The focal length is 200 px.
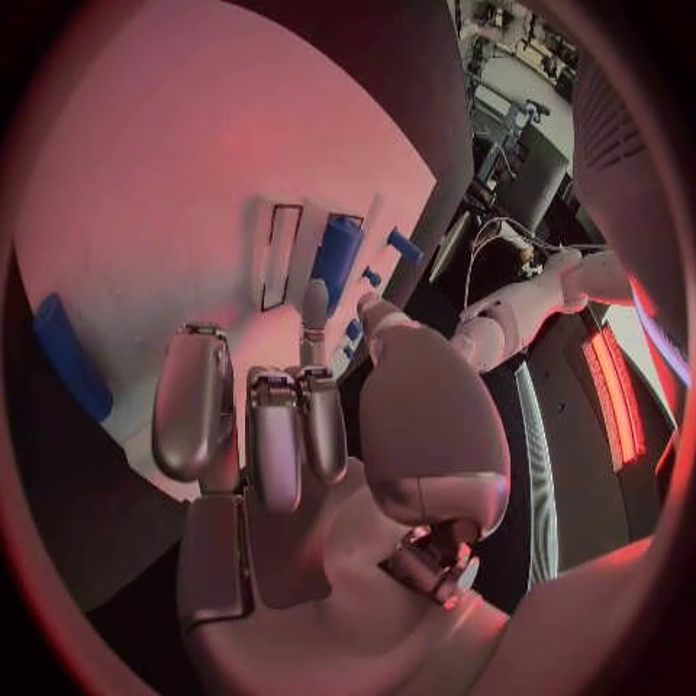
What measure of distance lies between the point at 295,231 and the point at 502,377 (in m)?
2.79

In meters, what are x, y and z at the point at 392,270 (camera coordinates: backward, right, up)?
(-0.318, 0.082, 0.105)

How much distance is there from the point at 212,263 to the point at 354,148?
4.17 inches

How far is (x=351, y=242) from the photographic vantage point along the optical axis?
4.49 inches

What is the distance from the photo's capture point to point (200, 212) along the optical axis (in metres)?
0.06

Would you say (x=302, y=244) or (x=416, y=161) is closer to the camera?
(x=302, y=244)

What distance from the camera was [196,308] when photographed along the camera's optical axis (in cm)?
8.6

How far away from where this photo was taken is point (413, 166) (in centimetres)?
17.3

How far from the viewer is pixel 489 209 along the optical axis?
0.54 metres

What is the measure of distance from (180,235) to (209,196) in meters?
0.02

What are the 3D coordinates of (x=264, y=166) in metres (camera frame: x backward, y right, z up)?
(-0.073, -0.038, 0.069)

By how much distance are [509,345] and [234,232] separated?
1.428 feet

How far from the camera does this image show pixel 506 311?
29.8 centimetres

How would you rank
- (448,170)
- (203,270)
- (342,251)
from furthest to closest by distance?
1. (448,170)
2. (342,251)
3. (203,270)

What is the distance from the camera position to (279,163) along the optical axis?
7.8 cm

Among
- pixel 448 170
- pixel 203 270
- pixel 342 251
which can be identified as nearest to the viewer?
pixel 203 270

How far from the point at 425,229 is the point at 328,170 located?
0.32 metres

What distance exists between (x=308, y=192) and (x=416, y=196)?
7.50 inches

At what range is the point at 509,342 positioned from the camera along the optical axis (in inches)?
11.68

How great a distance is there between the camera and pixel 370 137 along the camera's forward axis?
4.25 inches

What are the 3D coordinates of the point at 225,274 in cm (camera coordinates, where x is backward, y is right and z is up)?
(-9.2, -6.4, 3.1)

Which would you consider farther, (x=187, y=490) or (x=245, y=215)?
(x=187, y=490)
